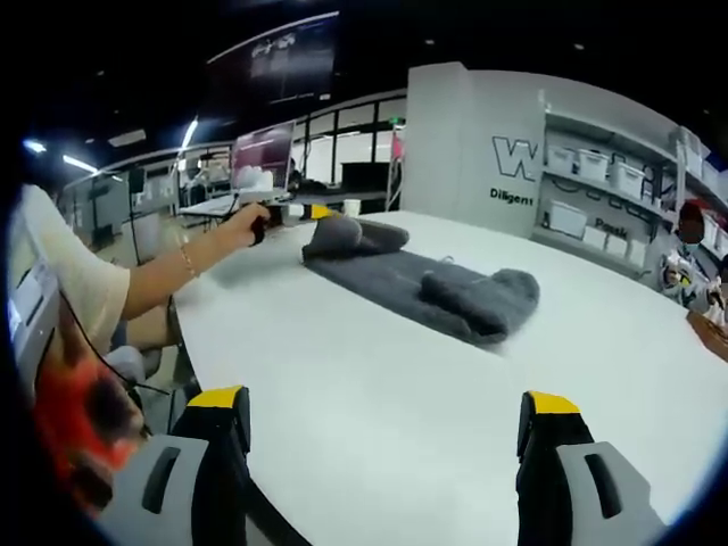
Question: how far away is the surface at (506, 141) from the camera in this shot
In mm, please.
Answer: It's roughly 2056 mm from the lens.

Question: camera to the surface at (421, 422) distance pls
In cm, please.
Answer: Close to 18 cm.

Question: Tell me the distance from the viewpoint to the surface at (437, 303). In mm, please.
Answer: Looks like 342 mm.

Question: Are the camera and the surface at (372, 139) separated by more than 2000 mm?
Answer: Yep.

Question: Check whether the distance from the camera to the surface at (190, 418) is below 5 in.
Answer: Yep.

